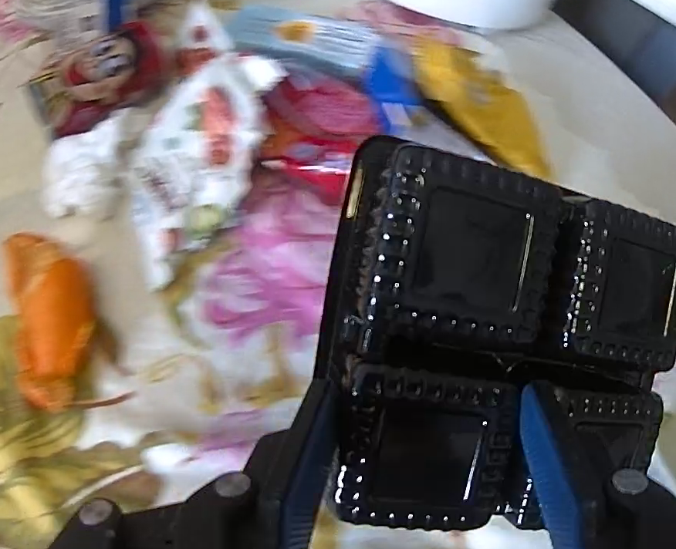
Operator: Depth to the black plastic tray near column 512, row 291, please. Give it in centimetres.
Robot: 11.0 cm.
Operator: Could you work out the distance between the black plastic tray near column 512, row 291 and point column 88, row 215 (centimetres)?
Robot: 22.6 cm.
Operator: Looking at this photo, what's the depth of point column 654, row 496 (centimetres)?
Robot: 6.0 cm.
Operator: Depth to point column 390, row 354, please. Give it in centimetres.
Robot: 11.6 cm.
